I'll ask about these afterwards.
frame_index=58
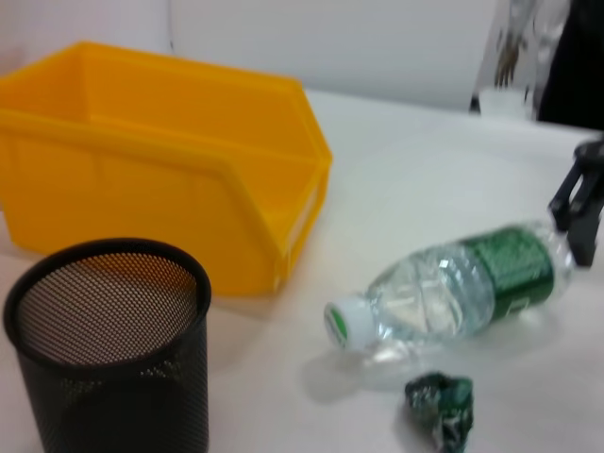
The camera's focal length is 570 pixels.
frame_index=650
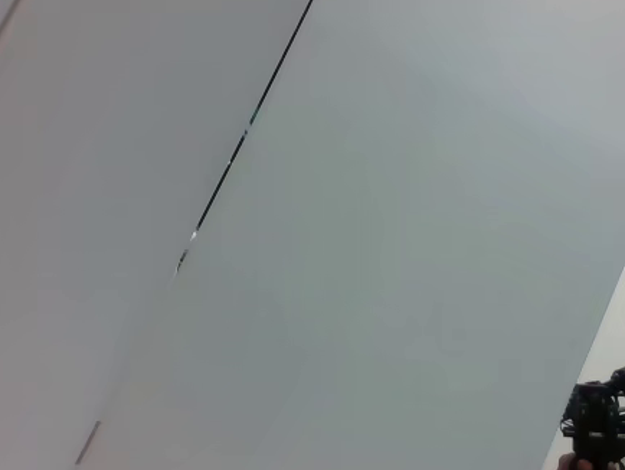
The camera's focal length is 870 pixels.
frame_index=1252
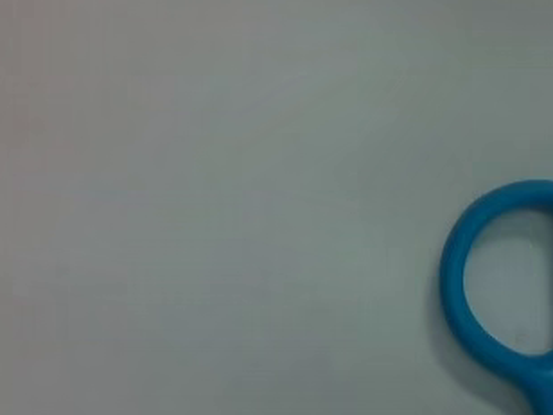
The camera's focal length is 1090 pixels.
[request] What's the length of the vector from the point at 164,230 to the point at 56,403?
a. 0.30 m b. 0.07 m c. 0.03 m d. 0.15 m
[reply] c
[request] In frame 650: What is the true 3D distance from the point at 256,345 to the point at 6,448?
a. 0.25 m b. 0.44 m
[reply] a
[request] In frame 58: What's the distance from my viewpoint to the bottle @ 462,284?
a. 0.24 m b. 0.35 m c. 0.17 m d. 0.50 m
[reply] b
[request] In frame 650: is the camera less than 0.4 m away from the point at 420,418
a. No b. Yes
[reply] a
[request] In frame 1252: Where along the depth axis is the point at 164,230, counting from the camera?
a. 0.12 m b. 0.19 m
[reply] b
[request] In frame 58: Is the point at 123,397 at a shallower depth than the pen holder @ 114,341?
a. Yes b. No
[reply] a
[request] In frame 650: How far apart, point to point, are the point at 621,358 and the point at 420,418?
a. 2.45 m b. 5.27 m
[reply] a
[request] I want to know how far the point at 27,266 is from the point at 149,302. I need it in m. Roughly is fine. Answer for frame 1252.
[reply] 0.02 m
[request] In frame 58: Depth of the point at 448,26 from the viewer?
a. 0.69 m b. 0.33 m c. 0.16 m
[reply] a
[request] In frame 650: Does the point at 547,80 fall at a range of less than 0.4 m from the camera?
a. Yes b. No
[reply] b
